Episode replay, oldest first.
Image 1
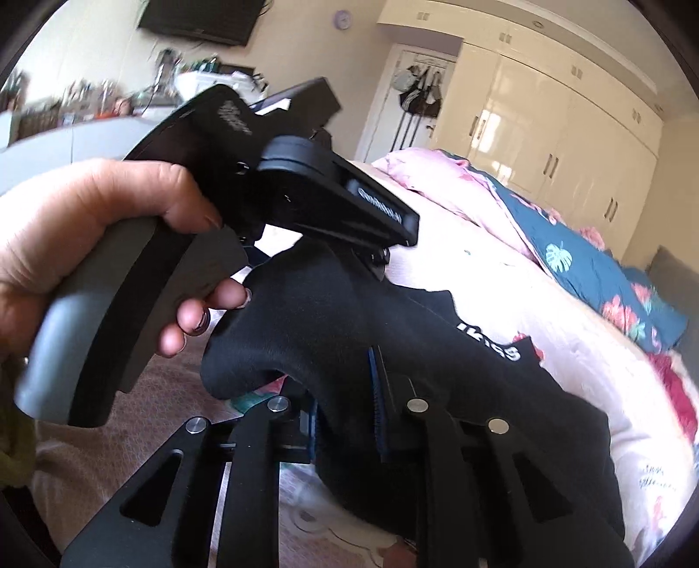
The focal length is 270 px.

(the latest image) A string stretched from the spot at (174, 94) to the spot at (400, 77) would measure 109.1 in.
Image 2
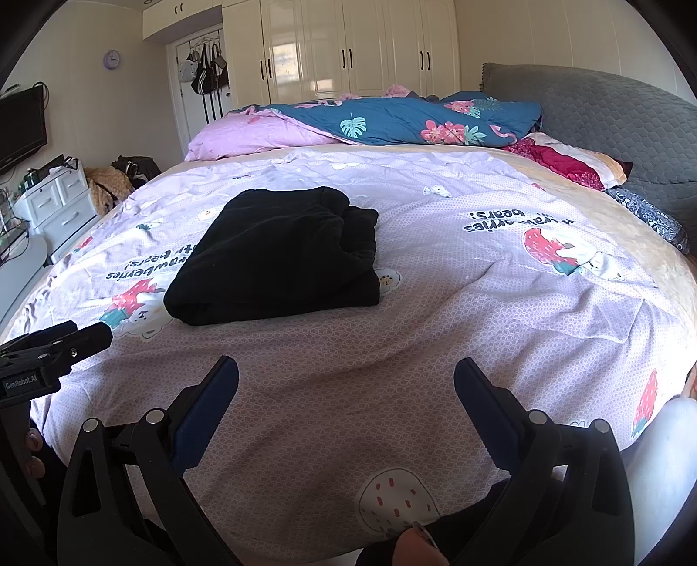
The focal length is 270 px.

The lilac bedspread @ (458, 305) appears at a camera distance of 7.6 in.
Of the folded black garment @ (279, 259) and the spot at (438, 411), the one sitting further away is the folded black garment @ (279, 259).
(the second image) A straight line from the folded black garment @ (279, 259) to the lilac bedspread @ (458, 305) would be 5.9 in long.
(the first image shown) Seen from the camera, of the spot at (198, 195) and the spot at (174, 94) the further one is the spot at (174, 94).
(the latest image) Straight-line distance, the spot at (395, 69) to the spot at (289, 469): 118.4 in.
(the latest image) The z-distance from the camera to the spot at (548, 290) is 8.3 in.
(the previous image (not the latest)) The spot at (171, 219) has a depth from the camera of 2.9 in.
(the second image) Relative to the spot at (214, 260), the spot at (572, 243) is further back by 2.7 in.
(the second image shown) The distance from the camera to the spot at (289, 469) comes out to 5.0 in.
